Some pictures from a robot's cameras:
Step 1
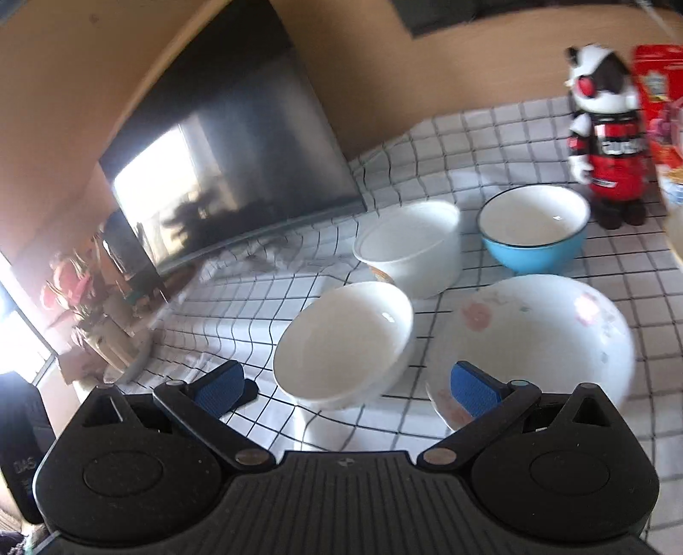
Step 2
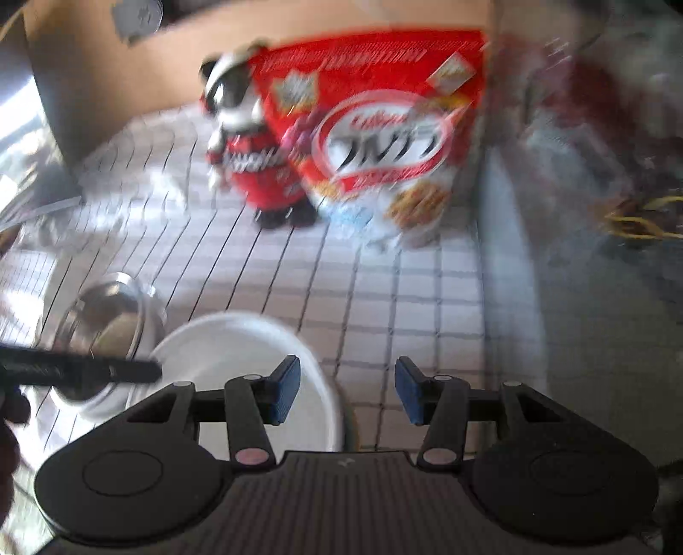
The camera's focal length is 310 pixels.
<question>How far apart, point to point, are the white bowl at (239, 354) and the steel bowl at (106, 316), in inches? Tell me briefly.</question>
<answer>About 11.3 in, straight-line.</answer>
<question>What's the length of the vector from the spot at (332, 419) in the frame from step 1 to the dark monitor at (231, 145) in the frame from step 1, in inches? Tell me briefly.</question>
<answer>Roughly 18.1 in.</answer>
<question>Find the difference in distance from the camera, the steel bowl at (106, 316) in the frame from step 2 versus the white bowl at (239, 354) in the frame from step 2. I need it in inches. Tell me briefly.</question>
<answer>Looks like 5.8 in.</answer>
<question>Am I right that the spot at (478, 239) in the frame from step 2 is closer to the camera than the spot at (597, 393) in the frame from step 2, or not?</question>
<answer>no</answer>
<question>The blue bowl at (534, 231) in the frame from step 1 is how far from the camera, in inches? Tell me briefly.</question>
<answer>It's roughly 13.4 in from the lens.</answer>
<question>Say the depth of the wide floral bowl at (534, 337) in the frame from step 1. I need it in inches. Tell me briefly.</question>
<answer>Looks like 10.6 in.</answer>
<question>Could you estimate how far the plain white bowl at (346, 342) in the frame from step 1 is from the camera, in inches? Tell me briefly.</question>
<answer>It's roughly 15.0 in from the lens.</answer>
